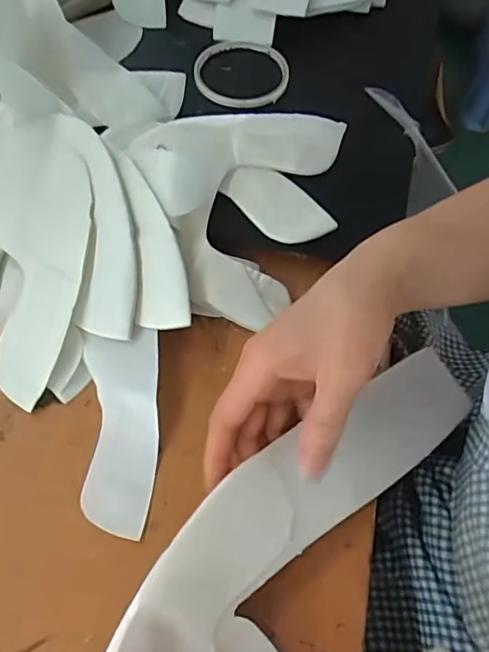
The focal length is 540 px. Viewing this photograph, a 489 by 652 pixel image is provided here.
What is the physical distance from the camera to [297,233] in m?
0.403

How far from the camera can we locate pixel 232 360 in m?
0.376

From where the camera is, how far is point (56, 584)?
0.296 m

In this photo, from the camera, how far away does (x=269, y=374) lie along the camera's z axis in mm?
290

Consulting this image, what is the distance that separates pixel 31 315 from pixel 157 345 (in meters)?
0.091

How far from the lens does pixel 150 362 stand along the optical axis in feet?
1.152

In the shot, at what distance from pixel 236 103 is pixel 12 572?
38.9cm

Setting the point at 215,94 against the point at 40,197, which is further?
the point at 215,94

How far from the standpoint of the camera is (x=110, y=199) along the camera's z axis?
382 millimetres

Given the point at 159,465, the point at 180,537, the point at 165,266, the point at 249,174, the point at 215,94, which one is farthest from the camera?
the point at 215,94

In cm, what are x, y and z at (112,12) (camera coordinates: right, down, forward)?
(-12.5, -29.2, 52.1)

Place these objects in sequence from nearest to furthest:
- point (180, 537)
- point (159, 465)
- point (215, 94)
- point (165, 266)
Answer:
point (180, 537) < point (159, 465) < point (165, 266) < point (215, 94)

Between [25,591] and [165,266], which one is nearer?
[25,591]

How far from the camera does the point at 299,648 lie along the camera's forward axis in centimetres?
28.9

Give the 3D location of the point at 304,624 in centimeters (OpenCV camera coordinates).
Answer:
(3.4, 16.9, 29.5)

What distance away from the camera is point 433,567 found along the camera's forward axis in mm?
340

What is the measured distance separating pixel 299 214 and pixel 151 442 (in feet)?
0.660

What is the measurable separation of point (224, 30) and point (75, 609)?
0.521 m

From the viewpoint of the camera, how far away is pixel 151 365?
1.149ft

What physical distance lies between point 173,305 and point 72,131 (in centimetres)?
16.4

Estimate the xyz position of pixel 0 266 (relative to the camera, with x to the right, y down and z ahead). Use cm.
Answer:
(-17.3, -4.1, 38.0)

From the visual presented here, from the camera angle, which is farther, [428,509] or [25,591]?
[428,509]

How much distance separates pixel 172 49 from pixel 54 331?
304 millimetres
